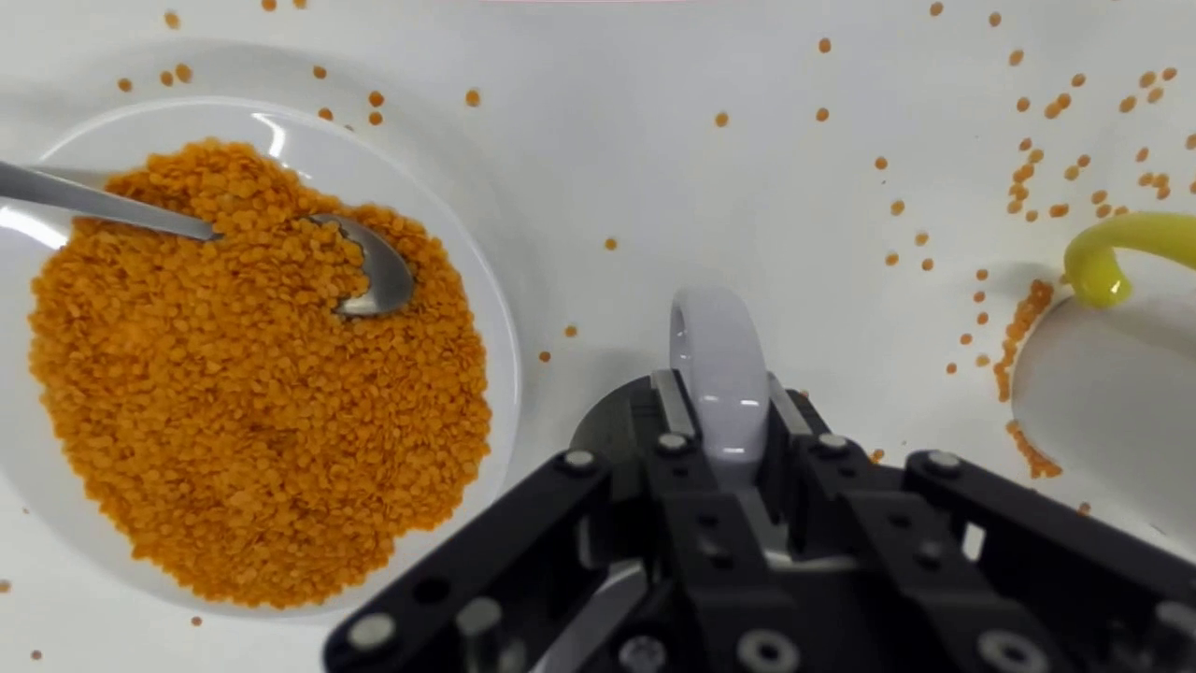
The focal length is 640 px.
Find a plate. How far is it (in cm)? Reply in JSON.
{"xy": [503, 374], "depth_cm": 22.7}
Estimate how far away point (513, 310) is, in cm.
23.3
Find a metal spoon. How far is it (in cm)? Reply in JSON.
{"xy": [389, 274], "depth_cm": 21.6}
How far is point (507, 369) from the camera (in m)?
0.227
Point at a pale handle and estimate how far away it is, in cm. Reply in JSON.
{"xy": [724, 346], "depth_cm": 15.4}
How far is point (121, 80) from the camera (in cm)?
21.0
